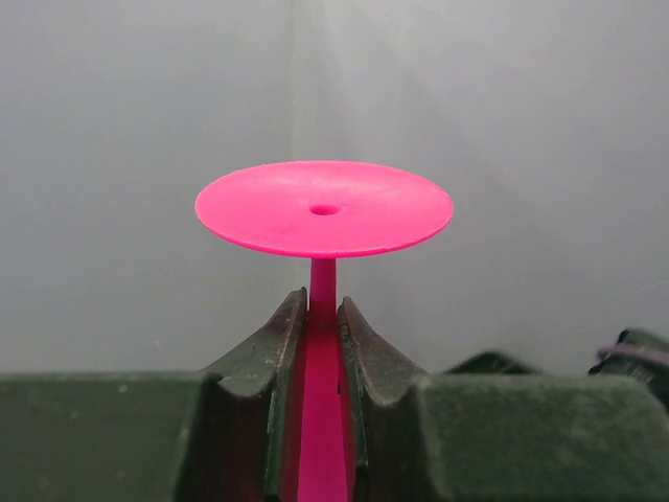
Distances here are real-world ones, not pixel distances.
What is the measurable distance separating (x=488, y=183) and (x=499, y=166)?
3.4cm

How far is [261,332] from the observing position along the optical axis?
10.5 cm

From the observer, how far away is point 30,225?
499 mm

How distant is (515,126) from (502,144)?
3.6 centimetres

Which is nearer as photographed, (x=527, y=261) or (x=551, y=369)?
(x=527, y=261)

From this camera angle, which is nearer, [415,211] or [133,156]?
[415,211]

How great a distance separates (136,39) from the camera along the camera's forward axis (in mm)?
562

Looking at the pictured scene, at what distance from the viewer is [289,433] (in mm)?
85

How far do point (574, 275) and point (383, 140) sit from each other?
0.416 m

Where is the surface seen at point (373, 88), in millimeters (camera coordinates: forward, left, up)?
(750, -86, 304)

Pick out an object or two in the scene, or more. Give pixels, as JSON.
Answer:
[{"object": "pink wine glass", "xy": [324, 207]}]

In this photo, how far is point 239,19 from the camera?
71.4cm

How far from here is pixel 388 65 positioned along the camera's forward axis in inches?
28.37

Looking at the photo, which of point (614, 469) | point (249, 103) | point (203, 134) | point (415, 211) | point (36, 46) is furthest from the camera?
point (249, 103)

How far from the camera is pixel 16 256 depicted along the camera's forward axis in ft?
1.615

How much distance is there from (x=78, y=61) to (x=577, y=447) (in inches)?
24.80

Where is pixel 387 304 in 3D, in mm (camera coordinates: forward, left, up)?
(935, -138, -116)

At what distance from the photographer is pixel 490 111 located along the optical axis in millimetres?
667
